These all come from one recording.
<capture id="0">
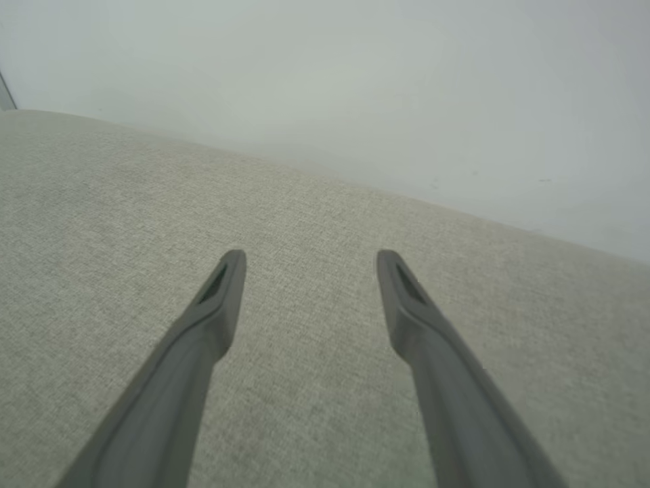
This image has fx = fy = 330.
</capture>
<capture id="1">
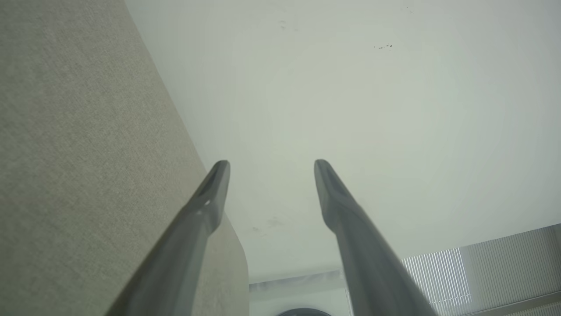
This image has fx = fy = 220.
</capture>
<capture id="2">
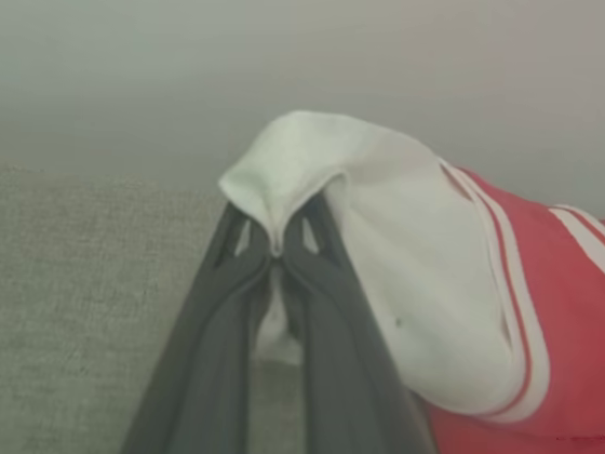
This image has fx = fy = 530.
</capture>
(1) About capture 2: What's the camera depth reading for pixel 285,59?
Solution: ~31.8 cm
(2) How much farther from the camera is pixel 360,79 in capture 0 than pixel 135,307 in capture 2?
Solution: 22.7 cm
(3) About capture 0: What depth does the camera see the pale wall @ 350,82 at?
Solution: ~39.6 cm
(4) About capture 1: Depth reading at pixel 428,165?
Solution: ~81.9 cm
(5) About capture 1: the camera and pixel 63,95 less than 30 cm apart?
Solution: yep
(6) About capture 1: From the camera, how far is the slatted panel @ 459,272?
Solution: ~102.6 cm
